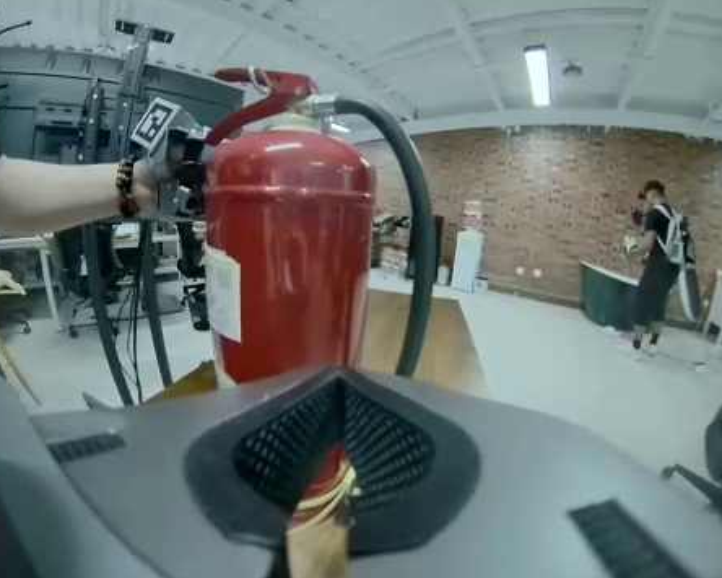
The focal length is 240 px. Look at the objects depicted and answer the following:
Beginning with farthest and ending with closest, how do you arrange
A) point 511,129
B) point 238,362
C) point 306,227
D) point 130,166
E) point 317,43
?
point 511,129, point 317,43, point 130,166, point 238,362, point 306,227

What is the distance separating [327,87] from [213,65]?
1.691 metres

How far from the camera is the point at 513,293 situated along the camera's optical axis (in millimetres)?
3314

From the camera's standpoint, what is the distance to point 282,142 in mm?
121

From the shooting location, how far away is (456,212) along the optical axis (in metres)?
3.585

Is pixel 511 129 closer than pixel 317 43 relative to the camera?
No

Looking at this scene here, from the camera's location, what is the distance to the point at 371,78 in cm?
258.6

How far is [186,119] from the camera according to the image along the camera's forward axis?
0.214m

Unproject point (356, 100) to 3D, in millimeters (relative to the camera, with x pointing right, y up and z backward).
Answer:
(-1, 126, -134)

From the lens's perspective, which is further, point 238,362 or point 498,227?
point 498,227

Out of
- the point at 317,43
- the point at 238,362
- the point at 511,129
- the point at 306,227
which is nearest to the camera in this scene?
the point at 306,227

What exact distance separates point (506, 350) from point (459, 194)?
98.02 inches

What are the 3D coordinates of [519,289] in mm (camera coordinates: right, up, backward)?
(2259, -72, -3247)

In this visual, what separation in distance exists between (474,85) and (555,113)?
1.201m

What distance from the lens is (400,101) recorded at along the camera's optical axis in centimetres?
319.6

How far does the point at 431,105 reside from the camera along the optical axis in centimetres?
328.5

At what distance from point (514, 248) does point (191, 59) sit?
5.062m

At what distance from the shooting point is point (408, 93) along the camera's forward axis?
9.772ft

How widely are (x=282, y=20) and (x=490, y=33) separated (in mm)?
2044

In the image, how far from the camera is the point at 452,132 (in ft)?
10.825

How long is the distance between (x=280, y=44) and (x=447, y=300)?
2732mm

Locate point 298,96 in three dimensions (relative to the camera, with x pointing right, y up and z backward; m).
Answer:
(-0.045, 0.138, -0.140)

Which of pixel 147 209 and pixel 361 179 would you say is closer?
pixel 361 179
